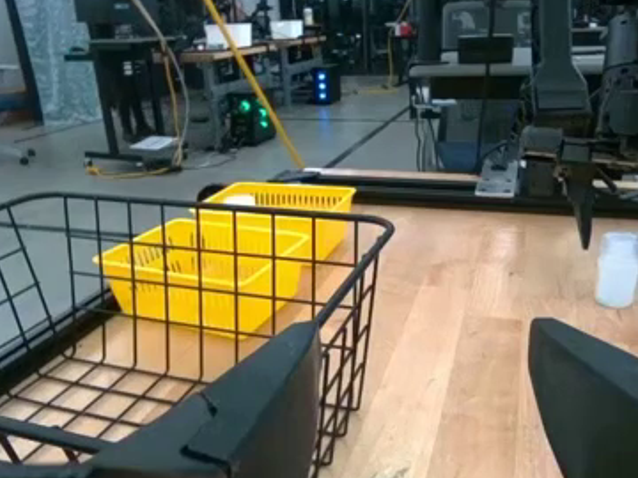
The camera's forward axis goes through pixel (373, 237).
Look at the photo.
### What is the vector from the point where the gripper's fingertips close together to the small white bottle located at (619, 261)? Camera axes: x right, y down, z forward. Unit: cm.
(20.4, 0.2, 38.8)

